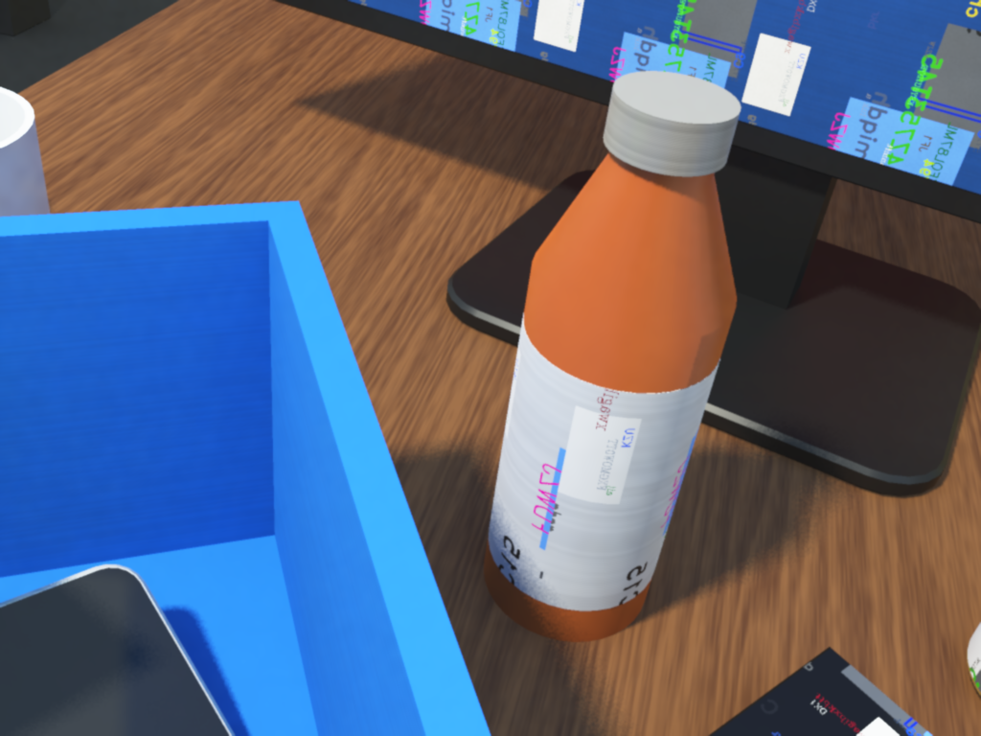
Relative to the bottle seen at column 615, row 365, how far back does the monitor seen at column 809, row 117 sit? Measure in centimetres. Leave out the unit. -> 15.6
Estimate how far from the lens the spot at pixel column 277, row 482 is. Measure in centimetres. Leave out the unit. -> 31.0
How far is the monitor seen at column 809, row 117 located from the bottle seen at column 615, row 365? Measure in centimetres. Leave out the unit. -> 20.9
Using depth, how far is the spot at pixel column 277, row 482 from the spot at pixel column 249, row 209? Measure in centimetres. Leave out the unit. -> 8.7
From this vantage point, how far off is the spot at pixel column 249, row 209? Measure in centimetres. Leave out the unit. -> 26.7
how far is the spot at pixel column 279, row 462 from the spot at pixel column 155, row 437 in real life
Measure in centimetres. Leave out the unit. -> 3.6
is the spot at pixel column 948, row 56 more distant from the lens than the spot at pixel column 279, row 462 -> Yes
